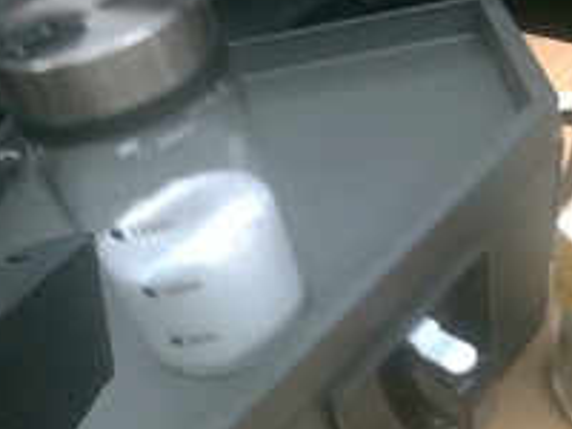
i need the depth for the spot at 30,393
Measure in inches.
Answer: Approx. 3 in.
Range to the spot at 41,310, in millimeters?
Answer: Approx. 73 mm.
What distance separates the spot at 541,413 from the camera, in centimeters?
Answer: Approx. 26 cm.
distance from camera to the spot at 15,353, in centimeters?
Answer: Approx. 7 cm.
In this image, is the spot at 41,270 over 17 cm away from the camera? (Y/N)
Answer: N.
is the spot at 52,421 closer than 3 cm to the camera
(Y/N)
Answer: N.
